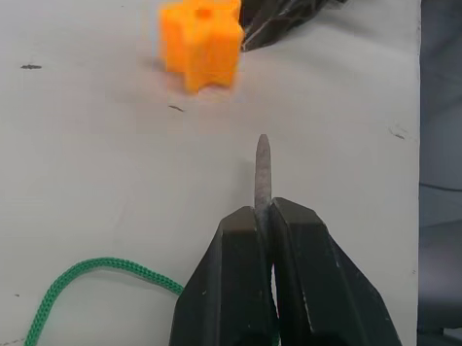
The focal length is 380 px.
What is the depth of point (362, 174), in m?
0.154
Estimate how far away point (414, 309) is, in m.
0.123
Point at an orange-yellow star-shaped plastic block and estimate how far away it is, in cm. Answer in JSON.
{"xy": [202, 32], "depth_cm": 14.4}
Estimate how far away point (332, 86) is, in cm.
18.0
